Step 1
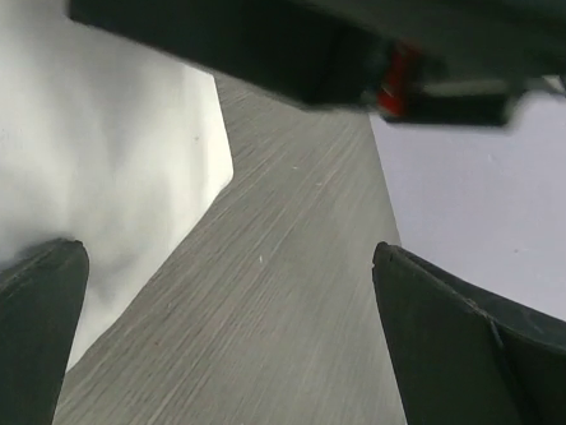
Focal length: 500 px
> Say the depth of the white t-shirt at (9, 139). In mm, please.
151 mm
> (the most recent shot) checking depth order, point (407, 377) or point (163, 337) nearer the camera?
point (407, 377)
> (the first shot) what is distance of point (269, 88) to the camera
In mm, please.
153 mm
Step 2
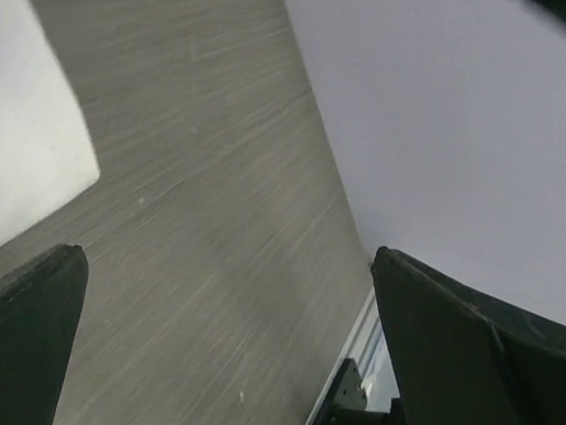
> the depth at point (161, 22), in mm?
404 mm
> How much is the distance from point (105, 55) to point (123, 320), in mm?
187 mm
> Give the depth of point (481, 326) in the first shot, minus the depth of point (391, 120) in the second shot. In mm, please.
-596 mm
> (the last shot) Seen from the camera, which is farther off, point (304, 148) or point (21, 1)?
point (304, 148)
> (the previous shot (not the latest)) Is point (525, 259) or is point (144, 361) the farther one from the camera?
point (525, 259)
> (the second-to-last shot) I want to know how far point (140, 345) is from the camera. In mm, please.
194 mm
